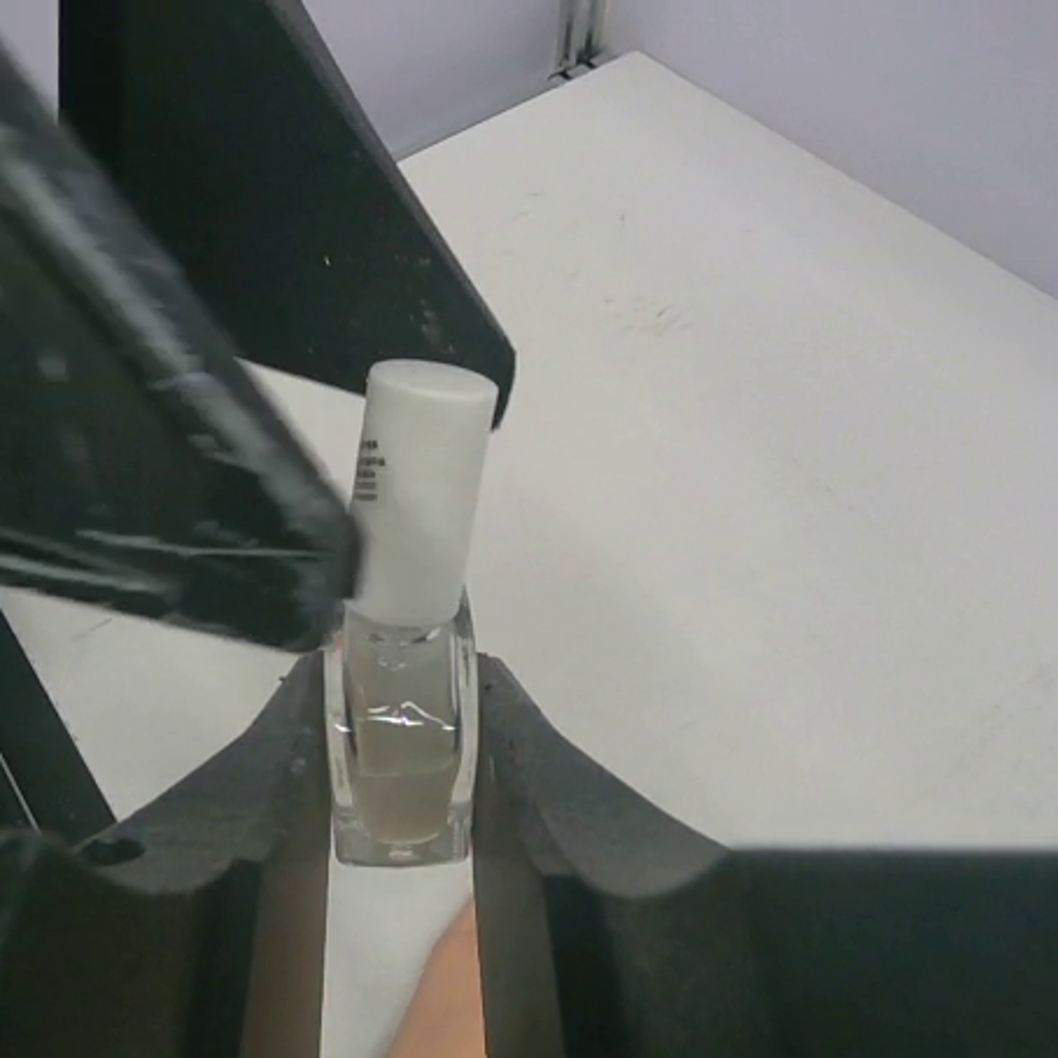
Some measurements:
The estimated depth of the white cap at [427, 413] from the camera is 0.106 m.
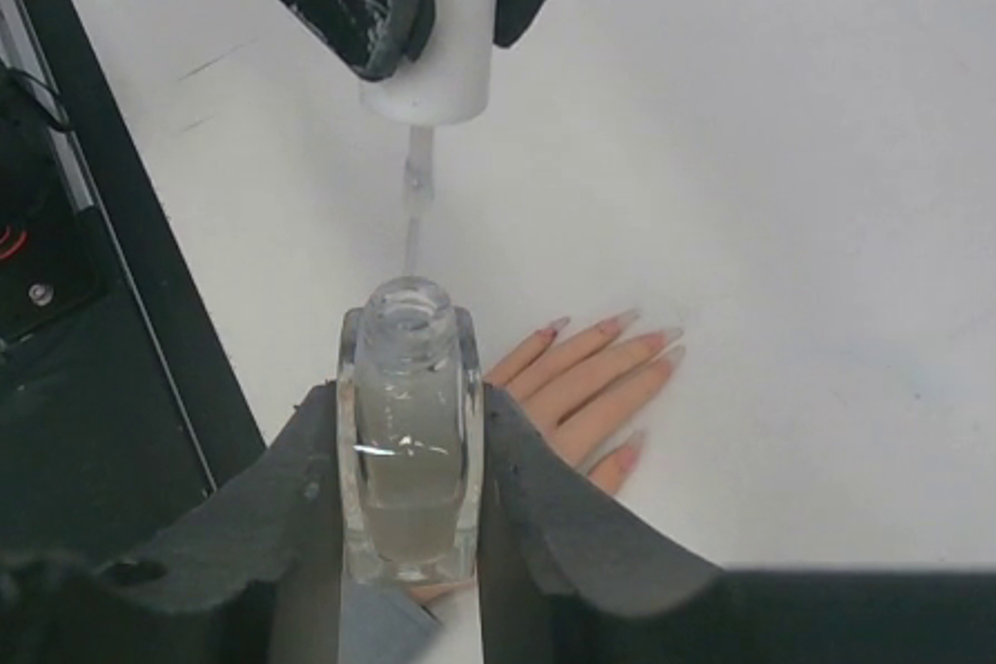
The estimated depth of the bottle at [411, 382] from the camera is 0.116 m.
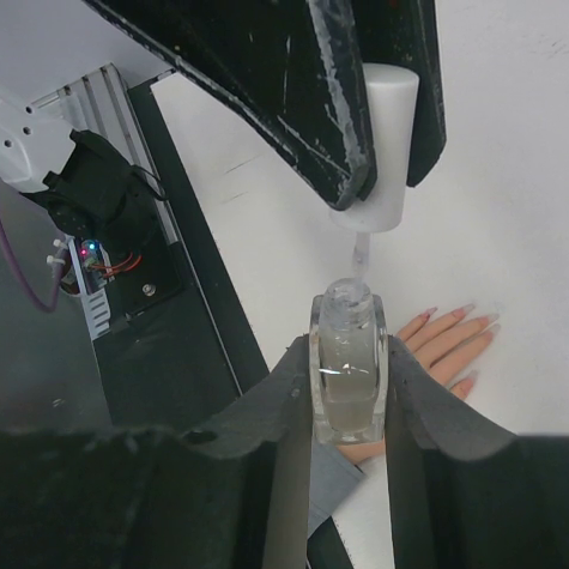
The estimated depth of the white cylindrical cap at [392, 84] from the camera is 0.083 m.
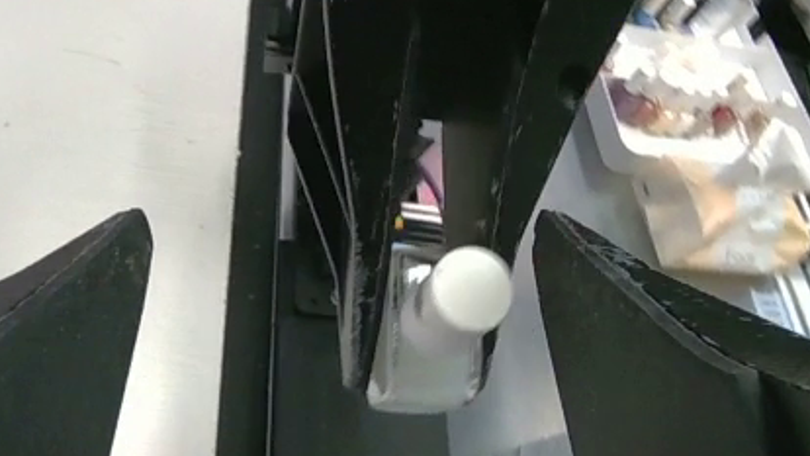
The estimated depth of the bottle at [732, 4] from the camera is 0.866 m.
